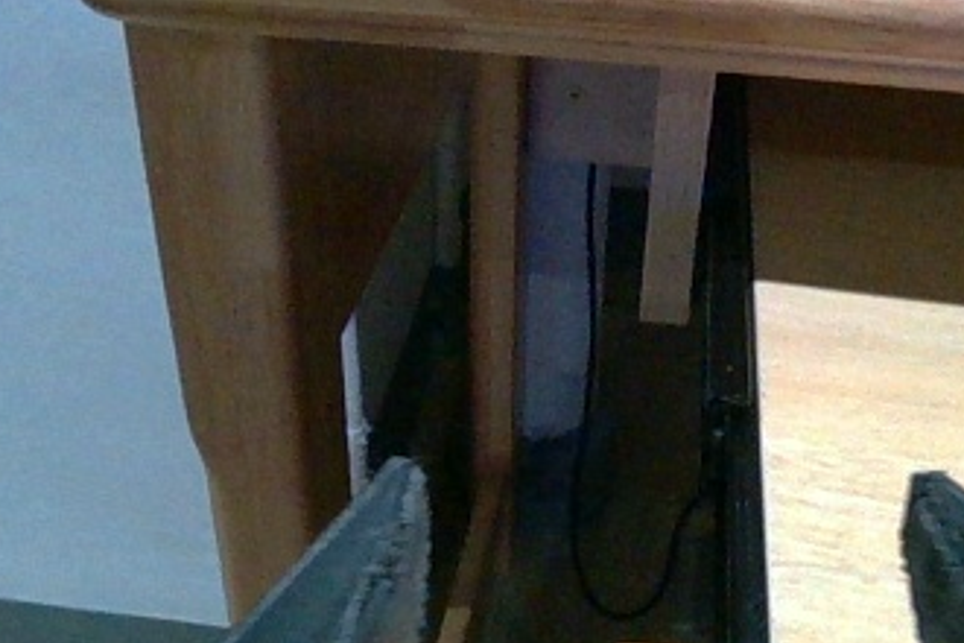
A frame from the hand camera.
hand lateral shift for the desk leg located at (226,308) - 10.4 centimeters left.
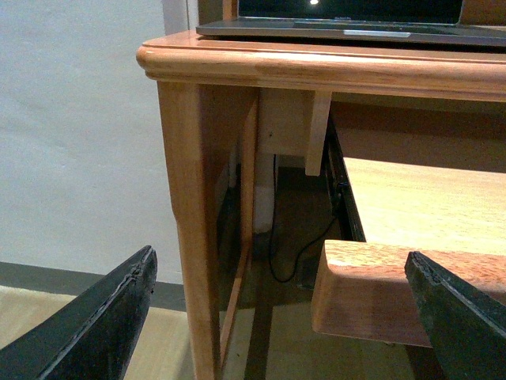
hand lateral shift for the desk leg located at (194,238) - 7.6 centimeters left.
